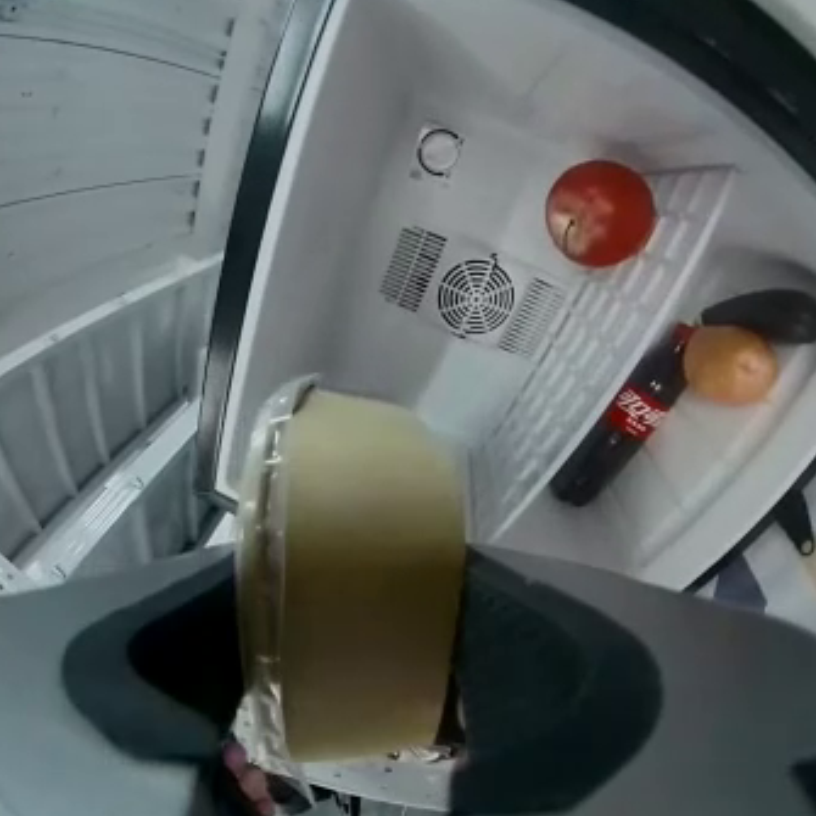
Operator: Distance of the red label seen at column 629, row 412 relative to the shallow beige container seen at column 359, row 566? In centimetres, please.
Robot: Around 39 centimetres.
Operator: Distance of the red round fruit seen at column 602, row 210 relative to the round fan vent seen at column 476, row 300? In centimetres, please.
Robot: Around 17 centimetres.
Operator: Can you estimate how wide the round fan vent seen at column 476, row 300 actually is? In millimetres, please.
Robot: Around 82 millimetres, I'd say.
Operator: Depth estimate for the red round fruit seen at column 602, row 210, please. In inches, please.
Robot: The depth is 8 inches.
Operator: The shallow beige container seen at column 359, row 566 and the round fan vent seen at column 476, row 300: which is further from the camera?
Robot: Probably the round fan vent.
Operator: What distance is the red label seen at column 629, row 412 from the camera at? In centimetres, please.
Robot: 34 centimetres from the camera.
